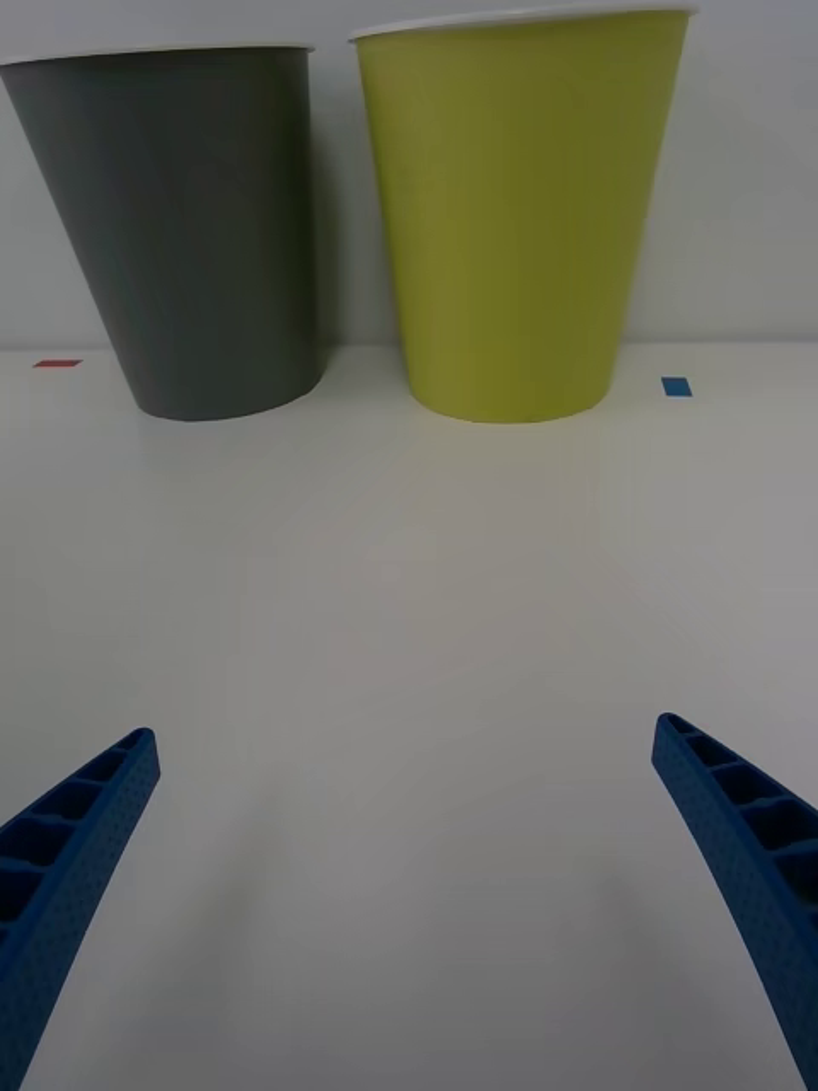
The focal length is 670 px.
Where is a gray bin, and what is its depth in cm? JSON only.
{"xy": [188, 210], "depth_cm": 41.9}
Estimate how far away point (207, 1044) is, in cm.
17.4
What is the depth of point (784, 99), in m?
0.48
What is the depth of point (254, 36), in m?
0.50
